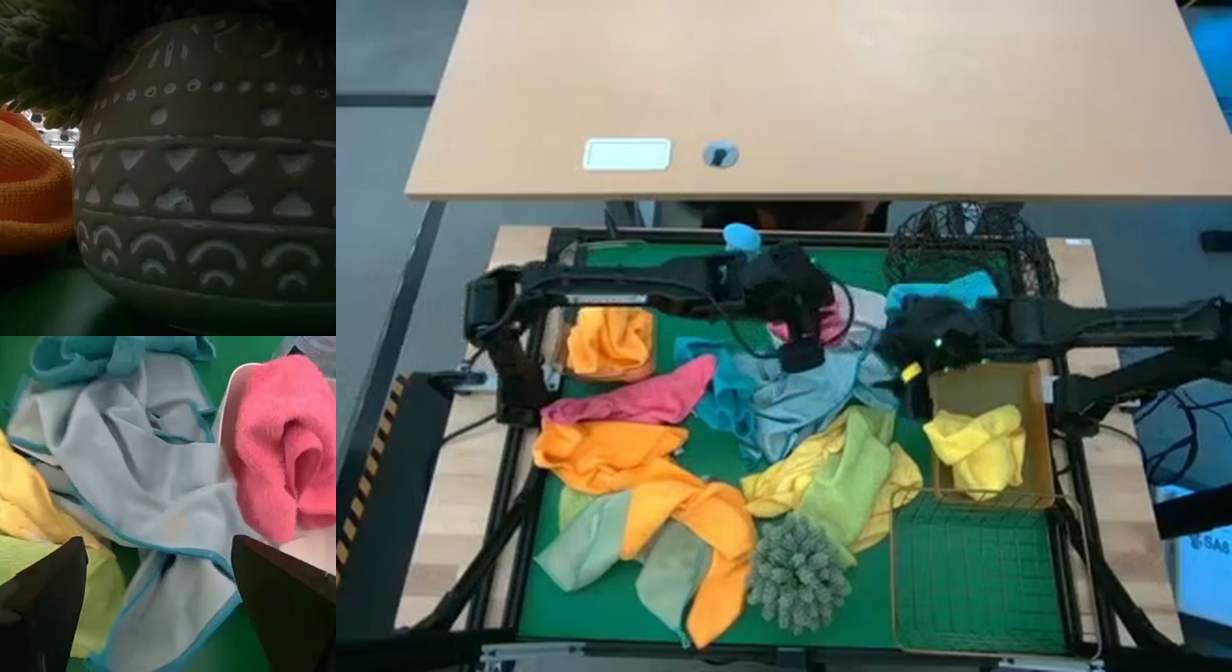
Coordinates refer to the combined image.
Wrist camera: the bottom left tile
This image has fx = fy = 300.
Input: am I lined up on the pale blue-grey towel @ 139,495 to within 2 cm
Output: No.
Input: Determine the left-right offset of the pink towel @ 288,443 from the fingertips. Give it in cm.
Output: Roughly 10.8 cm right for the pink towel @ 288,443.
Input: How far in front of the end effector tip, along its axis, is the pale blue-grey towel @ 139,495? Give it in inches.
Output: The pale blue-grey towel @ 139,495 is 6.4 in ahead.
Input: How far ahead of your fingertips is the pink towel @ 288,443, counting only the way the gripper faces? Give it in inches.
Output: Roughly 5.1 in.
